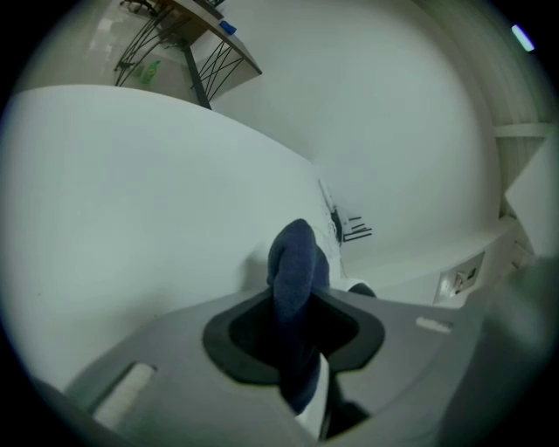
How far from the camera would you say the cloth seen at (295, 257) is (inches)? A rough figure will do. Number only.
3
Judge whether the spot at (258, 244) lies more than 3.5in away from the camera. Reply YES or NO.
YES
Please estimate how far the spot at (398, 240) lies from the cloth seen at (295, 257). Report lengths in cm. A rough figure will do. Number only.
127
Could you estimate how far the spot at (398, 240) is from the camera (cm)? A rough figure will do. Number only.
90
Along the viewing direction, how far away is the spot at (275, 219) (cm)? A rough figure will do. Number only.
20
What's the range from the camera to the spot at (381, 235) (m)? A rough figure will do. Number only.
0.95
